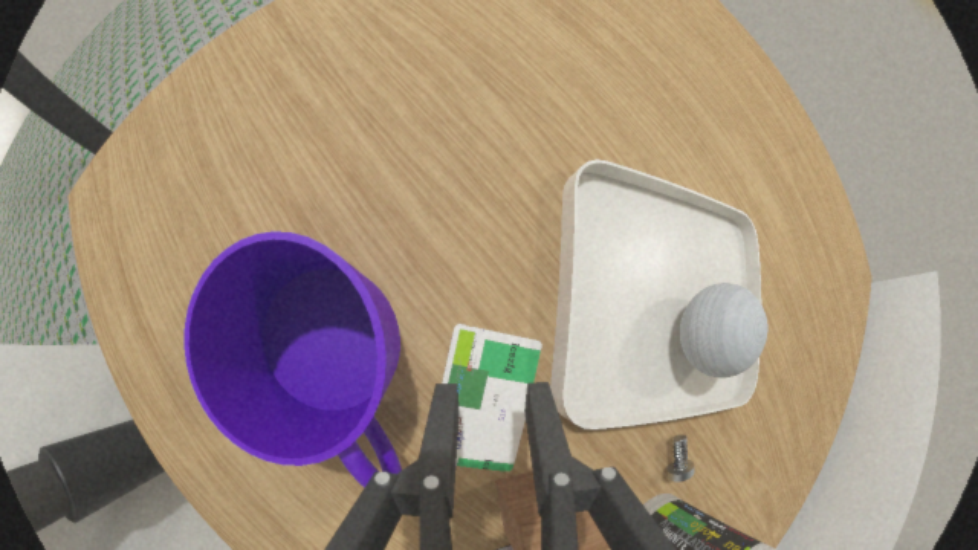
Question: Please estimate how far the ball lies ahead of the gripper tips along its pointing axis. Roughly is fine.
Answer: 0.03 metres

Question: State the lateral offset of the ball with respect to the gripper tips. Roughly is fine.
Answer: right 0.14 metres

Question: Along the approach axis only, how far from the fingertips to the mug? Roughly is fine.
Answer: 0.03 metres

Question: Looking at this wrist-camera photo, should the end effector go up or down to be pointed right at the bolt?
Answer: down

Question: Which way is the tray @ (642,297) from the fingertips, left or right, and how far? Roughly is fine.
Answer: right 0.11 metres

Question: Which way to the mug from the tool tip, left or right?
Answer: left

